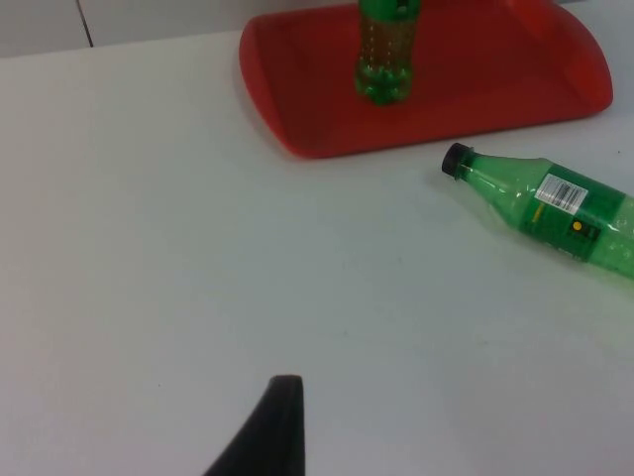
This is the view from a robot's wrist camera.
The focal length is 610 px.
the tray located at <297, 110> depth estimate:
0.63 metres
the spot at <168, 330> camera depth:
0.46 metres
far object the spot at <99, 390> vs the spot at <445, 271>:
the spot at <445, 271>
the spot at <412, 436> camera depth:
0.41 metres
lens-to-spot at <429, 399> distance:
0.43 metres
